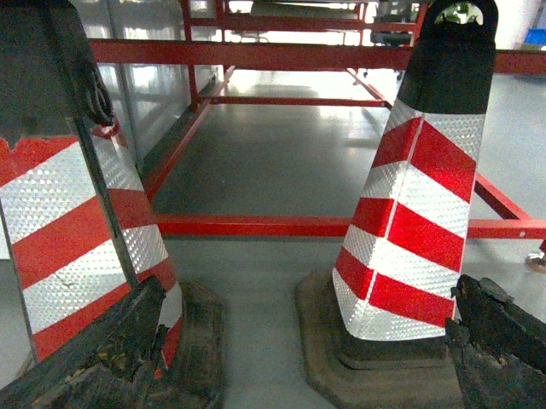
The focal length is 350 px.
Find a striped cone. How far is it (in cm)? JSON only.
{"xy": [397, 268], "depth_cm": 56.9}
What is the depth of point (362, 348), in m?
0.643
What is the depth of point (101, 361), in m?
0.070
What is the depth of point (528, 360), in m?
0.073
